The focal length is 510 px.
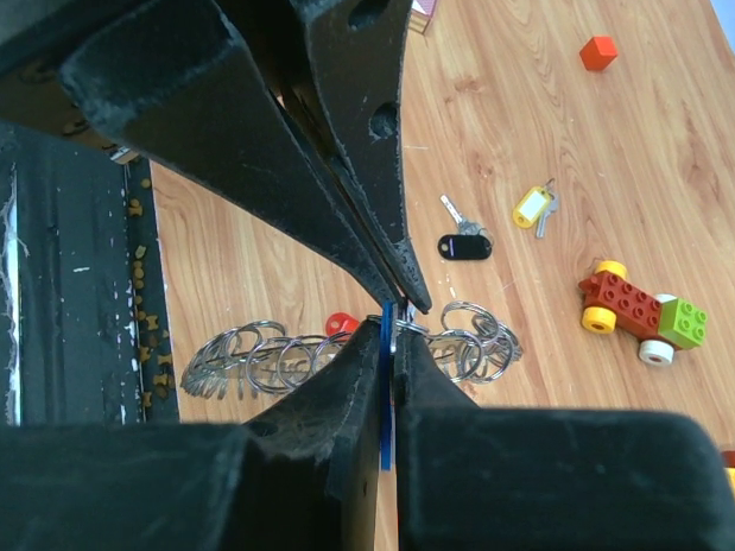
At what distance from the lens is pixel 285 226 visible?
0.364 ft

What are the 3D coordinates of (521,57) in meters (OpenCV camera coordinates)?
(0.159, -0.225, 0.510)

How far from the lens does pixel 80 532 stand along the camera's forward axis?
0.105 feet

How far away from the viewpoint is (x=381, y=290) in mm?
144

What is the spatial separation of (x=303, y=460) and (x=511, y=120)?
0.487 metres

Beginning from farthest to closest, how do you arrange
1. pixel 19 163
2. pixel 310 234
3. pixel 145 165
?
pixel 145 165
pixel 19 163
pixel 310 234

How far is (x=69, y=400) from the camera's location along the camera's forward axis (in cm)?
32.0

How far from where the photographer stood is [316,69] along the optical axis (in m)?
0.079

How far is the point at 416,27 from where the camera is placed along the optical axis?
18.76 inches

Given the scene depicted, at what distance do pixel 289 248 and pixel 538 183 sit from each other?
0.242 meters

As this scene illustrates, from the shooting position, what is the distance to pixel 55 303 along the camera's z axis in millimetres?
333

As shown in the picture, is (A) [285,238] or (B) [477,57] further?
(B) [477,57]

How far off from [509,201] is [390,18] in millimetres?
395

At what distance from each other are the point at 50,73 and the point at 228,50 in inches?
0.88

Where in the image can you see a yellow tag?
(531, 207)

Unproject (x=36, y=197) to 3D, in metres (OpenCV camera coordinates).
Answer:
(-0.214, -0.051, 0.347)

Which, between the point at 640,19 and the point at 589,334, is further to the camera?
the point at 640,19

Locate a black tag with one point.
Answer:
[464,246]

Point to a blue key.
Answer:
[387, 387]

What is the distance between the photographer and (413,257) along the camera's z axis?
5.55 inches
